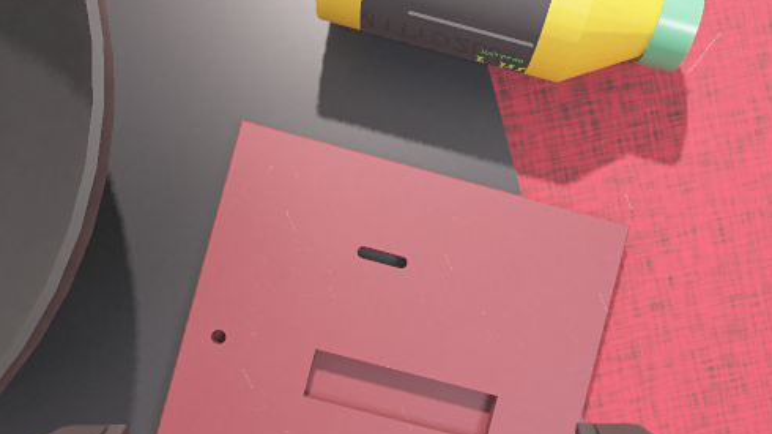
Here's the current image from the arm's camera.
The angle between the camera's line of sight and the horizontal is 84 deg.
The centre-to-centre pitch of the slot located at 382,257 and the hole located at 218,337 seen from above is 6 cm.
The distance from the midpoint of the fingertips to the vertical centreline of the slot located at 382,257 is 3 cm.
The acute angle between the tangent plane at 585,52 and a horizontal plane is 65 deg.
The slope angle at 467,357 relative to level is 0 deg.
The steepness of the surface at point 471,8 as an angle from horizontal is 46 deg.
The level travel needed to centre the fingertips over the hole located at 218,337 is 5 cm.
